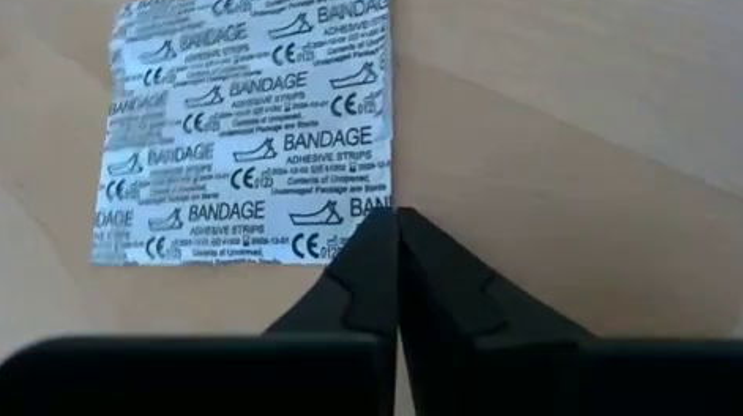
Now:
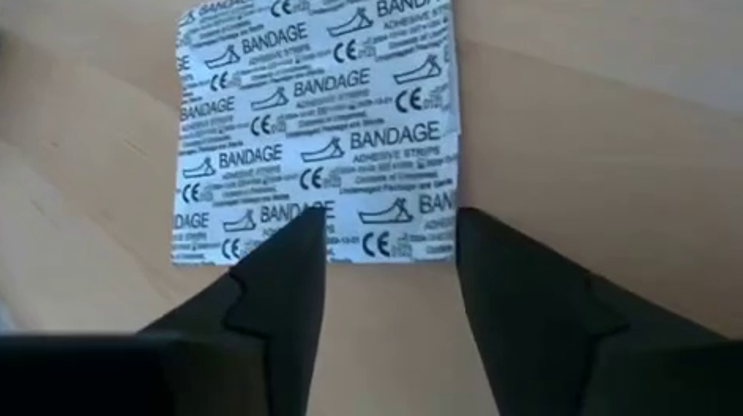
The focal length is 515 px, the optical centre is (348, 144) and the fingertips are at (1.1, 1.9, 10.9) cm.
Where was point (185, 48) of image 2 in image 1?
[119, 41]
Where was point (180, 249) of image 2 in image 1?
[101, 248]
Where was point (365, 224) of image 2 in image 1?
[295, 225]
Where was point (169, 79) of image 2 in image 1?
[106, 66]
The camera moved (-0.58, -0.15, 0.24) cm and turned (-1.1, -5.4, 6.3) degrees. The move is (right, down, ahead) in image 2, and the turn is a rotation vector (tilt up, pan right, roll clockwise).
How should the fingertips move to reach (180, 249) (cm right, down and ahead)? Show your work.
Match in image 1: (101, 248)
Lens distortion: small
With the camera's turn undone = (101, 248) rotated by (1.1, 5.4, -6.3) degrees = (171, 257)
Shift in x = 171 − 180 = -9 px, too small to triangulate
Depth ≈ 14.8 cm
Right of the camera = (x − centre x) × depth ÷ focal length = (180 − 348) × 14.8 ÷ 515 = -4.8 cm
Down from the camera = (y − centre y) × depth ÷ focal length = (249 − 144) × 14.8 ÷ 515 = 3.0 cm
Offset = (right, down, depth) − fingertips = (-4.8, 3.0, 14.8) − (1.1, 1.9, 10.9) = (-5.9, 1.1, 3.9) cm
Between the fingers? no
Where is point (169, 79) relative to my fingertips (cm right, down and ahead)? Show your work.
Match in image 1: (106, 66)
Lens distortion: small, but there's too little parallax to triangulate reliably
Depth ≈ 16.5 cm
Right of the camera = (x − centre x) × depth ÷ focal length = (169 − 348) × 16.5 ÷ 515 = -5.7 cm
Down from the camera = (y − centre y) × depth ÷ focal length = (79 − 144) × 16.5 ÷ 515 = -2.1 cm
Offset = (right, down, depth) − fingertips = (-5.7, -2.1, 16.5) − (1.1, 1.9, 10.9) = (-6.8, -4.0, 5.6) cm
Between the fingers? no
